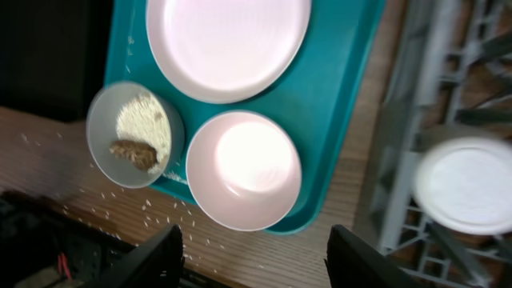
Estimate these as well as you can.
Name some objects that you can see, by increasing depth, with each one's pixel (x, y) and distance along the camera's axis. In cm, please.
- white round dish: [464, 184], 14.9 cm
- gray dish rack: [441, 39], 15.1 cm
- teal tray: [314, 100], 27.2 cm
- white round dish: [244, 171], 29.5 cm
- white round dish: [217, 51], 29.7 cm
- brown food piece: [143, 156], 31.5 cm
- gray bowl: [102, 113], 31.6 cm

